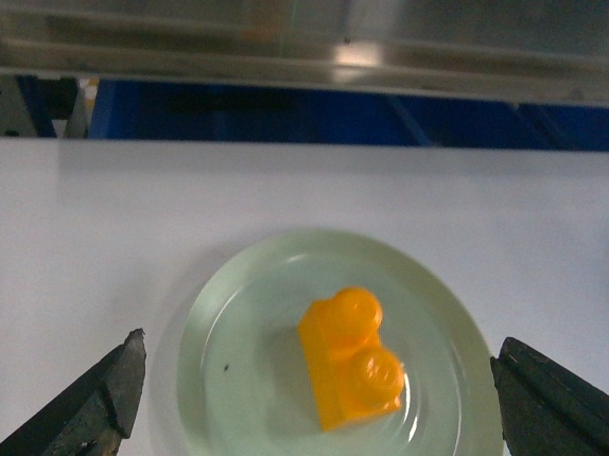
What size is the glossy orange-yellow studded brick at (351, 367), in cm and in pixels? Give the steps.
Physical size ~ 5.9 cm
Edge pixels: (331, 298), (367, 417)
Size in the image = sqrt((367 - 331)**2 + (417 - 298)**2) = 124 px
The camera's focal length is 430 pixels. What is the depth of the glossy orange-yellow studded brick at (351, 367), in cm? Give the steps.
Distance = focal length * physical size / size in the image = 430 * 5.9 / 124 = 20.5 cm
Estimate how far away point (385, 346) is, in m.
0.263
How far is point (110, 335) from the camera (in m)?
0.238
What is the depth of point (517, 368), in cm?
9.3
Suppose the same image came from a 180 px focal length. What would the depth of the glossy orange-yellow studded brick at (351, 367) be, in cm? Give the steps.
Distance = focal length * physical size / size in the image = 180 * 5.9 / 124 = 8.6 cm
